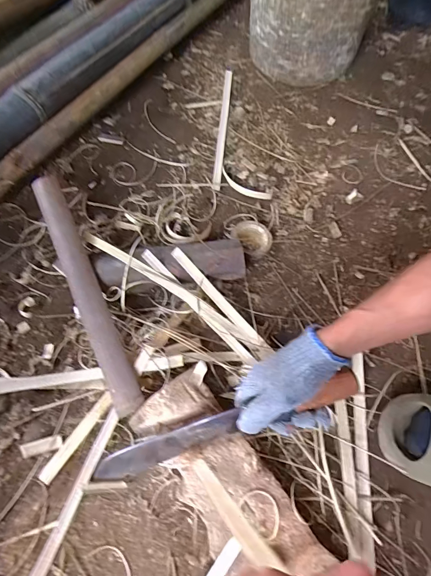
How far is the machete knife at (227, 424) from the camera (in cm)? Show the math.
Edges: (93, 475), (357, 382)
Actual span across the line of sight ≈ 34.4 cm
Apparent span = √((357 − 93)² + (475 − 382)²) = 280 px
Focal length ≈ 350 px
Distance = focal length × actual span / apparent span = 350 × 34.4 / 280 = 43.0 cm
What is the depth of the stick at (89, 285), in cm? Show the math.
Edges: (43, 176), (133, 412)
Actual span across the line of sight ≈ 37.6 cm
Apparent span = √((133 − 43)² + (412 − 176)²) = 253 px
Distance = focal length × actual span / apparent span = 350 × 37.6 / 253 = 52.0 cm
